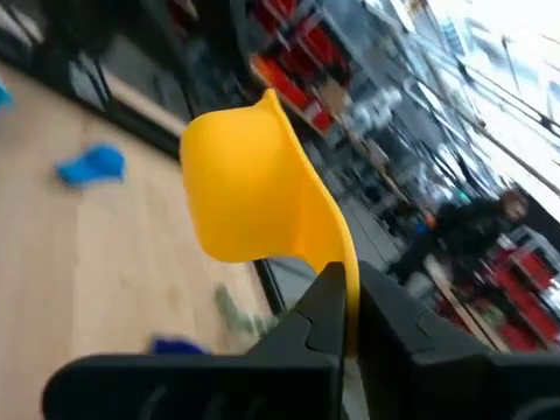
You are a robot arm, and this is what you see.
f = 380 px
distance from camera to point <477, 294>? About 2.80 m from the camera.
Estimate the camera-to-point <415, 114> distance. 4.54 m from the camera.
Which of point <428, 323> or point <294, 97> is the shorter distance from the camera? Should be point <428, 323>.
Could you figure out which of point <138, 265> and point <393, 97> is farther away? Point <393, 97> lies farther out.
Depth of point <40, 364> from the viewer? Its depth is about 0.29 m.
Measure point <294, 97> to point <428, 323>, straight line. Around 3.55 m, point to point.
